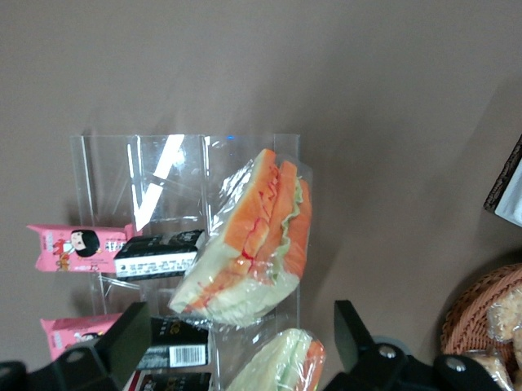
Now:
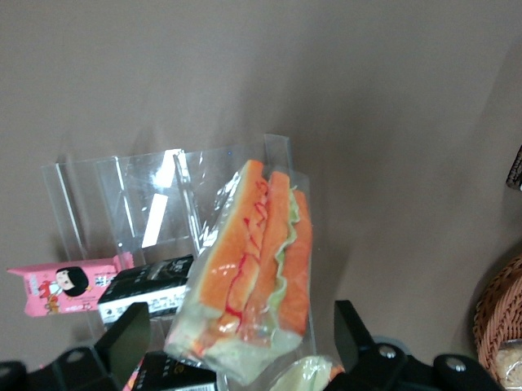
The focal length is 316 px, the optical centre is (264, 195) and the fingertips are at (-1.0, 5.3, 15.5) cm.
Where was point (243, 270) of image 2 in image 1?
[257, 228]
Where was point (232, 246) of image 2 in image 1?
[249, 209]
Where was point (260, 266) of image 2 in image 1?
[270, 228]
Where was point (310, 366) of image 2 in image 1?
[293, 336]
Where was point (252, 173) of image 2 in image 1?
[267, 159]
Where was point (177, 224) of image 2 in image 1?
[184, 204]
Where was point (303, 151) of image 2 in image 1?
[307, 154]
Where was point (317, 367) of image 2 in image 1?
[299, 338]
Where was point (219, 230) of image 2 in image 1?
[239, 198]
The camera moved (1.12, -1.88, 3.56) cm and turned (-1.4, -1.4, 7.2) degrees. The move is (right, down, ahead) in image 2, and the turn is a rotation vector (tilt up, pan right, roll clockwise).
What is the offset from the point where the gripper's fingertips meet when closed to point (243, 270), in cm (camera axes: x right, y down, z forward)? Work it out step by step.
Same point in image 1: (257, 228)
Lens distortion: small
With the camera's turn undone = (257, 228) rotated by (1.4, 1.4, -7.2) degrees = (268, 220)
Shift in y = 220 - 270 = -50 px
Pixels from centre = 220 - 195 = 25 px
Depth = (focal length · move down - pixels from centre · move ahead) / shift = (316 · (-1.88) - 25 · 3.56) / (-50) = (-594.08 - 89) / (-50) = -683.08 / (-50) = 13.7 cm
Right of the camera = (x - centre x) · depth / focal length = (243 - 264) · 13.7 / 316 = -0.9 cm
Down from the camera = (y - centre y) · depth / focal length = (270 - 195) · 13.7 / 316 = 3.3 cm
Offset = (right, down, depth) - fingertips = (-0.9, 3.3, 13.7) - (-1.0, 5.3, 15.5) = (0.1, -2.0, -1.8) cm
Would closing now pinch that exact spot? no
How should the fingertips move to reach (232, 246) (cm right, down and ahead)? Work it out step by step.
Same point in image 1: (249, 209)
Lens distortion: small
With the camera's turn undone = (249, 209) rotated by (1.4, 1.4, -7.2) degrees = (258, 203)
Shift in y = 203 - 246 = -43 px
Pixels from centre = 203 - 195 = 8 px
Depth = (focal length · move down - pixels from centre · move ahead) / shift = (316 · (-1.88) - 8 · 3.56) / (-43) = (-594.08 - 28.48) / (-43) = -622.56 / (-43) = 14.5 cm
Right of the camera = (x - centre x) · depth / focal length = (232 - 264) · 14.5 / 316 = -1.5 cm
Down from the camera = (y - centre y) · depth / focal length = (246 - 195) · 14.5 / 316 = 2.3 cm
Offset = (right, down, depth) - fingertips = (-1.5, 2.3, 14.5) - (-1.0, 5.3, 15.5) = (-0.5, -3.0, -1.0) cm
Would closing now pinch that exact spot? no
